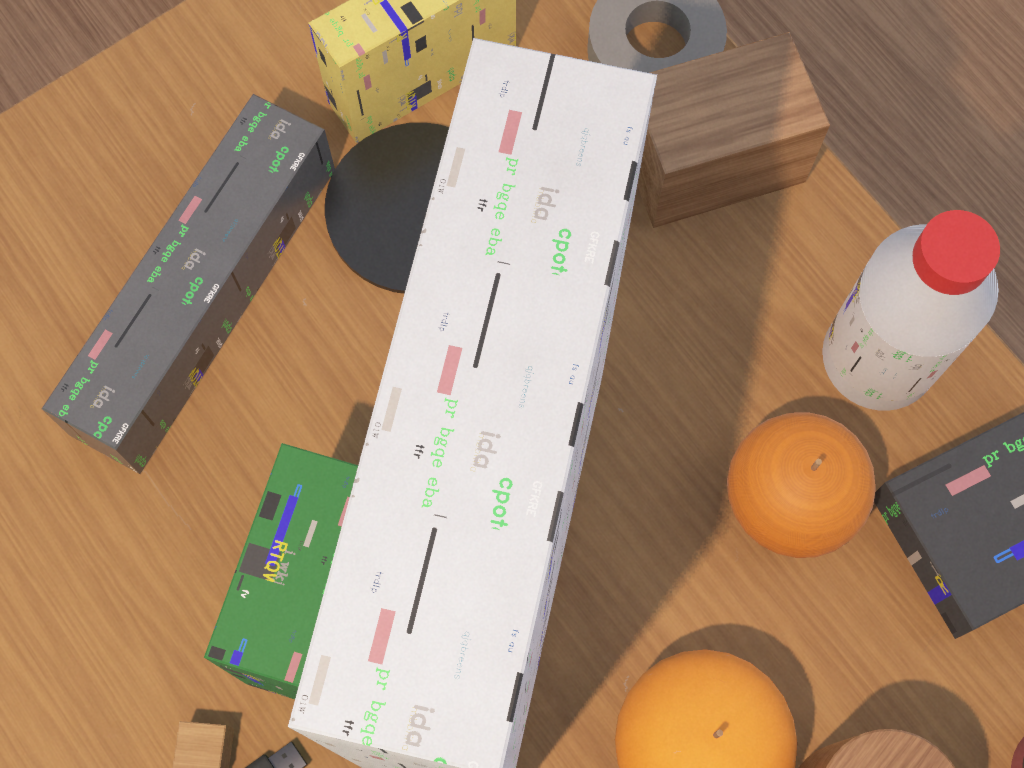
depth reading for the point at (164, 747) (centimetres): 62.1
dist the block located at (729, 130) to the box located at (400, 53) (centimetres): 15.3
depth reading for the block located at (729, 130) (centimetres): 64.5
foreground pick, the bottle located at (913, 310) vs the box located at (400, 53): bottle
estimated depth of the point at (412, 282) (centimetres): 39.0
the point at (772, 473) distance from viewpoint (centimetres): 60.2
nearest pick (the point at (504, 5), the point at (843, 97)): point at (504, 5)
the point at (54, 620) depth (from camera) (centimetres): 63.8
